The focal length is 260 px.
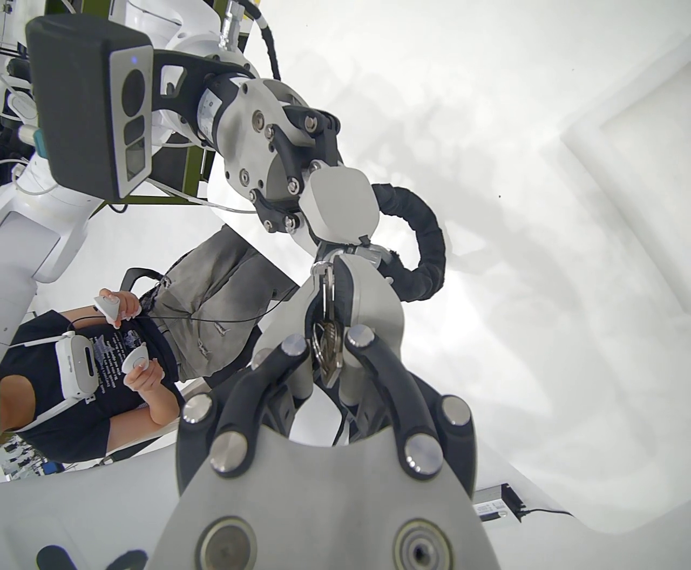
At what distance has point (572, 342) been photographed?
31.4 cm

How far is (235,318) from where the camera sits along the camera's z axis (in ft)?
2.676

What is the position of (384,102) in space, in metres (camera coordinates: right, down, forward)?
(0.075, -0.258, 0.373)

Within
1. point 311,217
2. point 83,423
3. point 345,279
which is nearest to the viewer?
point 345,279

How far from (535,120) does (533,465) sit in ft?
1.598

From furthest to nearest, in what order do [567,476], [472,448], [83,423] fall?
1. [83,423]
2. [567,476]
3. [472,448]

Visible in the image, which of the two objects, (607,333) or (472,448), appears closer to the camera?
(472,448)

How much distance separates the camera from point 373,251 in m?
0.161

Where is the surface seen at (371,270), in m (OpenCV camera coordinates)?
(0.015, -0.002, 0.109)

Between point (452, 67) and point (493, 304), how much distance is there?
32.4cm

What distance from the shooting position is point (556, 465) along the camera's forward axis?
34.7cm

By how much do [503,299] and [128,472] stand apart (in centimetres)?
50.8

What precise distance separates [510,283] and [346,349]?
348mm

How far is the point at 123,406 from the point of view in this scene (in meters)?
0.699

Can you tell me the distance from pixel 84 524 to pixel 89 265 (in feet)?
11.612

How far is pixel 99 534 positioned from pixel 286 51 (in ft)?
2.215

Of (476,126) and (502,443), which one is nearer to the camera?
(476,126)

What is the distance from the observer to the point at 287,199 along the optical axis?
0.181m

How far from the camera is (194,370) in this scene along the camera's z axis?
85.7 centimetres

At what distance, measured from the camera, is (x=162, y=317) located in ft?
2.767

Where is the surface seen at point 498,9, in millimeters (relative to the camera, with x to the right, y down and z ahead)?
(203, -328, 279)

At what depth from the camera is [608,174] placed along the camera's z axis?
0.250 meters

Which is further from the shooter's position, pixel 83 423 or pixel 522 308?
pixel 83 423
